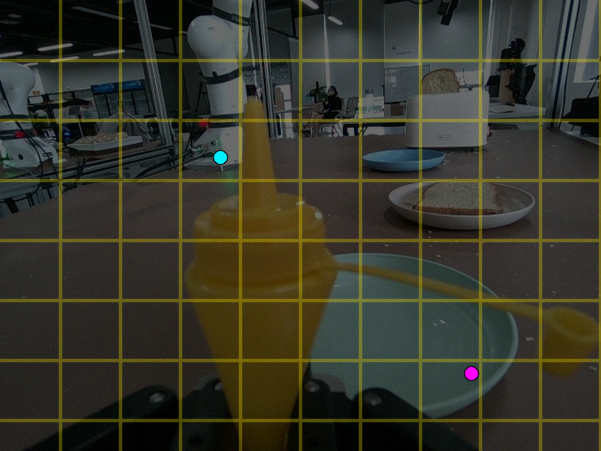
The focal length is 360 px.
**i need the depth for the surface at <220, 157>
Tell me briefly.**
Relative to the camera, the surface at <220, 157> sits at a depth of 1052 mm.

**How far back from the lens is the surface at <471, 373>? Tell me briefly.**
From the lens, the surface at <471, 373> is about 221 mm away.

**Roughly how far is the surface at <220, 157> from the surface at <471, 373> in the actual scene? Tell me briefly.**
The 3D distance between the surface at <220, 157> and the surface at <471, 373> comes to 944 mm.

